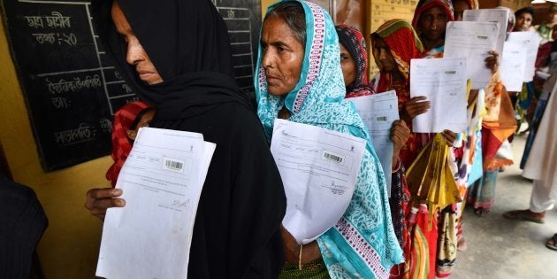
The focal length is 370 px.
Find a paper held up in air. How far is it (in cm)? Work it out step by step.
Location: (315, 175)
Edges: (314, 126), (316, 237)
Size in pixels = √((316 − 314)² + (237 − 126)²) = 111 px
Real size ≈ 25.5 cm
Distance = focal length × real size / size in pixels = 370 × 25.5 / 111 = 85.0 cm
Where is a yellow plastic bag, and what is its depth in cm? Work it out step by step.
Location: (433, 176)
Edges: (435, 135), (435, 211)
Size in pixels = 211 − 135 = 76 px
Real size ≈ 28.8 cm
Distance = focal length × real size / size in pixels = 370 × 28.8 / 76 = 140.2 cm
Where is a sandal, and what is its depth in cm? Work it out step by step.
Location: (522, 216)
Edges: (504, 213), (545, 221)
Size in pixels = √((545 − 504)² + (221 − 213)²) = 42 px
Real size ≈ 25.6 cm
Distance = focal length × real size / size in pixels = 370 × 25.6 / 42 = 225.5 cm
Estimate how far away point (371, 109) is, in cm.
110.2
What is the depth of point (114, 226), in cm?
71.9
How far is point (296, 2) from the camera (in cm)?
94.5
